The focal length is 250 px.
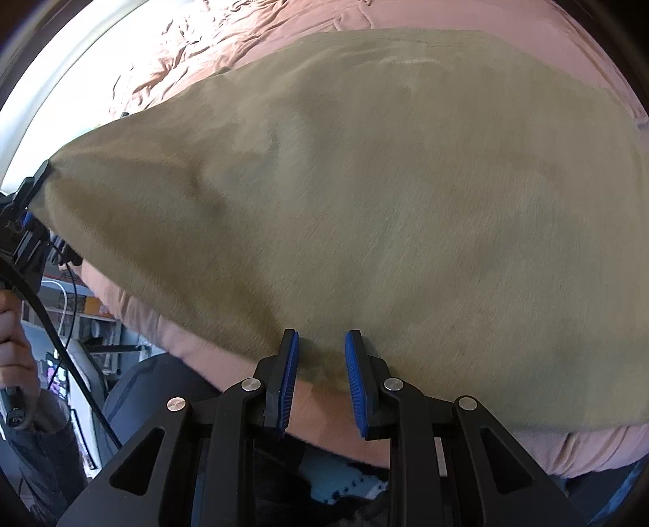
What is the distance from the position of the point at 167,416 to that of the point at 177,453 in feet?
0.045

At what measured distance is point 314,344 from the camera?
4.90 inches

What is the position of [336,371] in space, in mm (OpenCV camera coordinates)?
(5, 47, 121)

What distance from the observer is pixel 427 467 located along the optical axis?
46mm

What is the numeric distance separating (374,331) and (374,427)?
5.5 centimetres

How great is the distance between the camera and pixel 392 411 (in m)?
0.069

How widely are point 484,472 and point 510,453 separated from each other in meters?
0.011

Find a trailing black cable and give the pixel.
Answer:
(49, 324)

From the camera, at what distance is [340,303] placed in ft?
0.410

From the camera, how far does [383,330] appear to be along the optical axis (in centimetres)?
11.6

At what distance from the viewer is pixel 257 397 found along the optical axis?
7.4 cm

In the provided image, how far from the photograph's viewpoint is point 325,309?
0.126 metres

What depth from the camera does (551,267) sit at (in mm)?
94

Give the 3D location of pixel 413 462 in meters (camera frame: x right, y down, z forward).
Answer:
(0.021, 0.045, 0.048)
